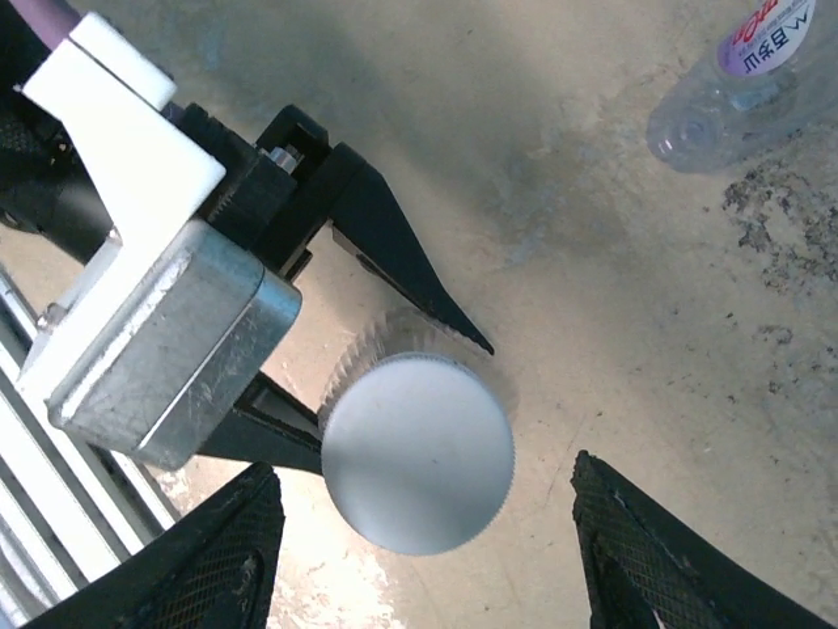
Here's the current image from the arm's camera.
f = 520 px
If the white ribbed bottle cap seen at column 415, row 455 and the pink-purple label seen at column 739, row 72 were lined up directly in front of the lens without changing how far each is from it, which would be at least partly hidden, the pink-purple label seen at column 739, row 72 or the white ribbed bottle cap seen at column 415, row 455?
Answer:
the pink-purple label
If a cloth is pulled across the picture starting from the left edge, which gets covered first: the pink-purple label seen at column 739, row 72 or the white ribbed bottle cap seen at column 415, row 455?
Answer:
the white ribbed bottle cap
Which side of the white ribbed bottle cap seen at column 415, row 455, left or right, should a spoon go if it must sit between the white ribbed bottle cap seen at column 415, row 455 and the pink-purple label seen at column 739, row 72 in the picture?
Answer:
right
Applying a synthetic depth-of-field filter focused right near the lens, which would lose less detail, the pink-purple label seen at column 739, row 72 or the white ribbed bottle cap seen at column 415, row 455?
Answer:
the white ribbed bottle cap
